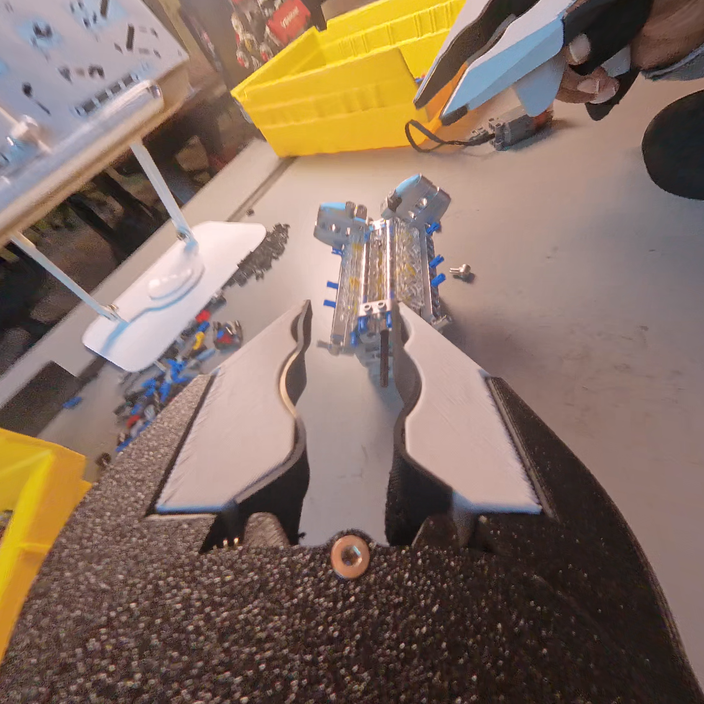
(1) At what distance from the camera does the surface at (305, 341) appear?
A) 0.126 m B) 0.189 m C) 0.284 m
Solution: A)
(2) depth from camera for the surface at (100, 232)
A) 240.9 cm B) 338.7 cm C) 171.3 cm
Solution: C)
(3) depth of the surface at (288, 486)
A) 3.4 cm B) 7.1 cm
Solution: B)
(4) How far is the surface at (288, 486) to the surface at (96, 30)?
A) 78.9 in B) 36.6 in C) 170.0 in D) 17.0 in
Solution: D)
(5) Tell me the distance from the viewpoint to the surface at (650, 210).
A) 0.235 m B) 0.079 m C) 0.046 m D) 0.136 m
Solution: A)
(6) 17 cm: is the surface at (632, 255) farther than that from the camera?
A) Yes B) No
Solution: A)
